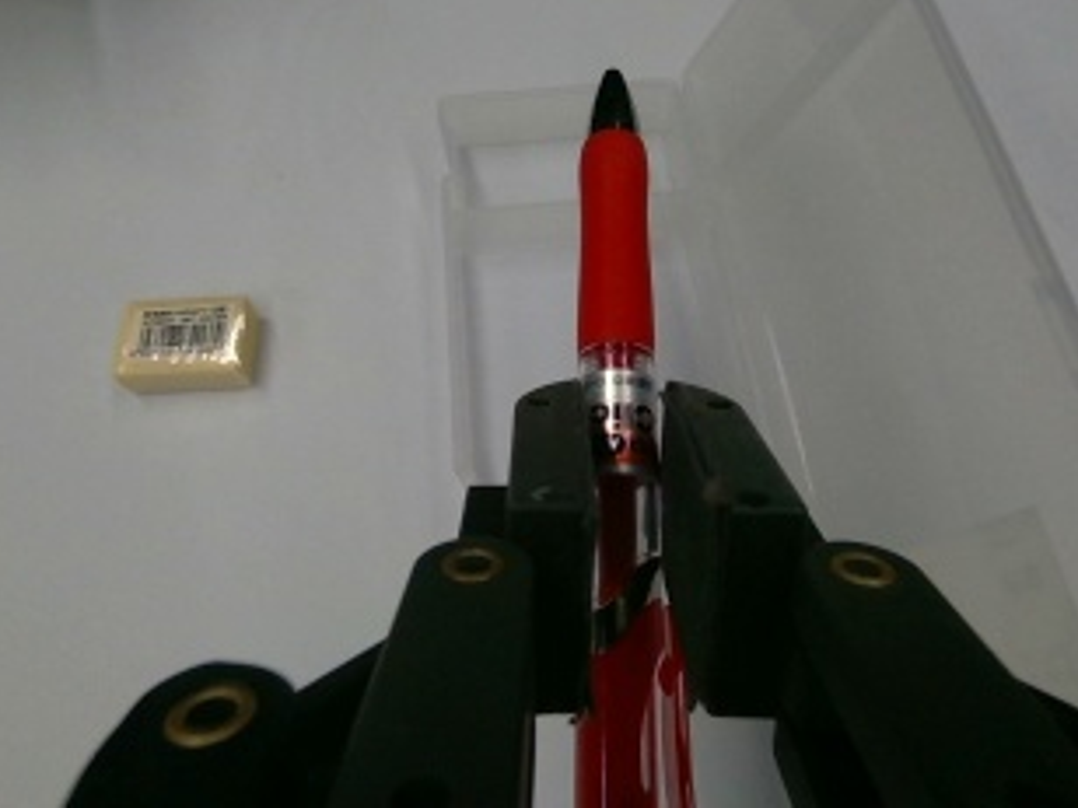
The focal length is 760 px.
Q: Should the camera pan right to bring the eraser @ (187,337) to the centre of the shot?
A: no
Q: To centre the eraser in the photo, should the camera be panned left or right?
A: left
